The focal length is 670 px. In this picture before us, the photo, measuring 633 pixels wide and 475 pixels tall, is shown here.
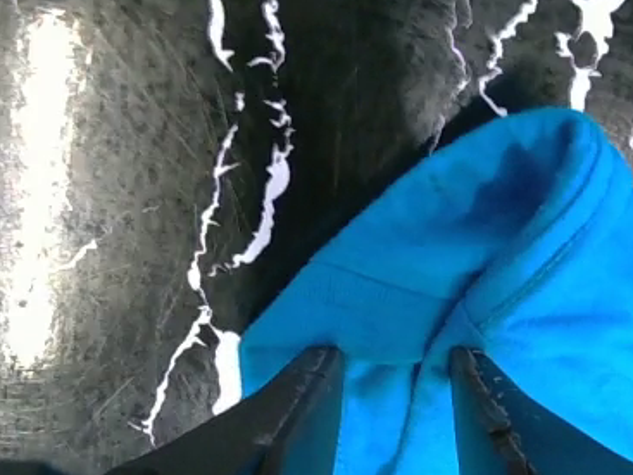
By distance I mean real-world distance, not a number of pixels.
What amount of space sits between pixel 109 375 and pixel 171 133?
5.6 cm

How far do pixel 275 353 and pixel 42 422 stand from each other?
0.054 meters

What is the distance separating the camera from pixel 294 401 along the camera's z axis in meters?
0.107

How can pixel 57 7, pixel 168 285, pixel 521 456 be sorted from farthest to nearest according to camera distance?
pixel 168 285 → pixel 57 7 → pixel 521 456

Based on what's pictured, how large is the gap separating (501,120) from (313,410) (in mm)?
66

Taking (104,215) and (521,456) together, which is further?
(104,215)

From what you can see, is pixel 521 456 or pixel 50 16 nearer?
pixel 521 456

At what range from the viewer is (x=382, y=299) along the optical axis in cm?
14.1

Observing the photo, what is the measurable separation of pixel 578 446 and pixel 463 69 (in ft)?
0.254

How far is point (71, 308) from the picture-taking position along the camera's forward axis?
143 mm

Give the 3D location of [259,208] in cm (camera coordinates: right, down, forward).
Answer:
(-1.1, -0.6, 13.9)

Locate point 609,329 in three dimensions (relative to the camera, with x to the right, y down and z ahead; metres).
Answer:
(0.064, 0.020, 0.139)

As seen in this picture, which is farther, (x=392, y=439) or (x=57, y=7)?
(x=392, y=439)

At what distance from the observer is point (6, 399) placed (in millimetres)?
150

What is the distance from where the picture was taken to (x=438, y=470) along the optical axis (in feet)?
0.521

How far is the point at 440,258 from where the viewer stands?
5.38 inches

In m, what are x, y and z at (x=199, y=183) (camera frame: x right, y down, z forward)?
(-0.022, -0.010, 0.135)

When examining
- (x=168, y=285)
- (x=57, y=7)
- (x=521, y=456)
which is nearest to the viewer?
(x=521, y=456)

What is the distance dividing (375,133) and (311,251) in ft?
0.092

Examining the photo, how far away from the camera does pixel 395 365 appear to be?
147 mm

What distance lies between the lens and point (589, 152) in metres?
0.125

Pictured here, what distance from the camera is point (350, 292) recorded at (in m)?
0.141
